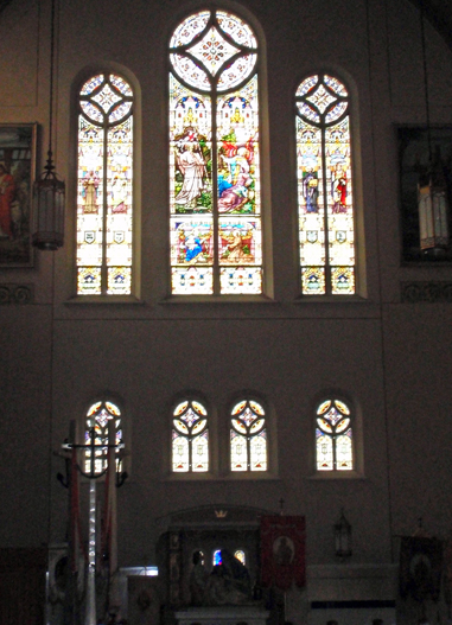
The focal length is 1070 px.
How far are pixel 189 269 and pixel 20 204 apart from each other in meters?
3.41

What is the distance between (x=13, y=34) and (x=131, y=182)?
12.0 ft

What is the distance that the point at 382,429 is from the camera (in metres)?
19.5

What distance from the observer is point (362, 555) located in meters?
19.0

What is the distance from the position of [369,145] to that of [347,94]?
1.22 m

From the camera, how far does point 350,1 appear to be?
68.9ft

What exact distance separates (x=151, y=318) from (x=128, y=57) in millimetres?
5162

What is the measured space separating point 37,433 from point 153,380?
2.28m

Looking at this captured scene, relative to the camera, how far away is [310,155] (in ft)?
68.4

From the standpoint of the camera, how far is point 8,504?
1883 cm

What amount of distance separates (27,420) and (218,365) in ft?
11.7

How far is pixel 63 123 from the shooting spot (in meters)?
20.3

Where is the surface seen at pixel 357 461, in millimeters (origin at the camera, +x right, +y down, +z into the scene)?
(2392, 2716, 19543)

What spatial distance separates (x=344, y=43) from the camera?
823 inches

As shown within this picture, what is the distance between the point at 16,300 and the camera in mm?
19600

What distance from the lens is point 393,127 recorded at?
67.8 ft

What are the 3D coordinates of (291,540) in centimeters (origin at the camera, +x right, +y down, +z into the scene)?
(111, 389, 1837)

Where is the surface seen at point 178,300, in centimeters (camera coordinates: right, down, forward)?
(-87, -22, 1974)
